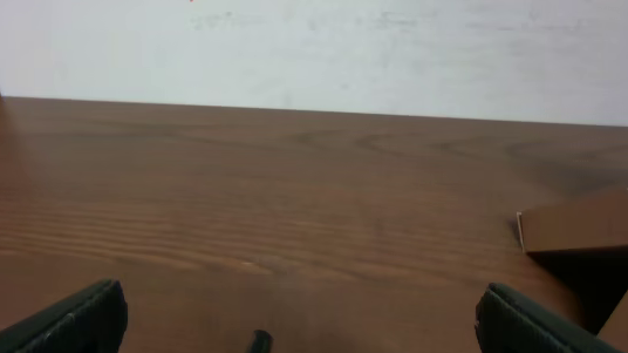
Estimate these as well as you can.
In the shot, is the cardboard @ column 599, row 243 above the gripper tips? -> yes
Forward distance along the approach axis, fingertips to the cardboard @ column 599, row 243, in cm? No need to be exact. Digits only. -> 15
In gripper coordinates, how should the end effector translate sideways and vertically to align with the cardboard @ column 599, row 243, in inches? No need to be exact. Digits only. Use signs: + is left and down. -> (-8, 4)
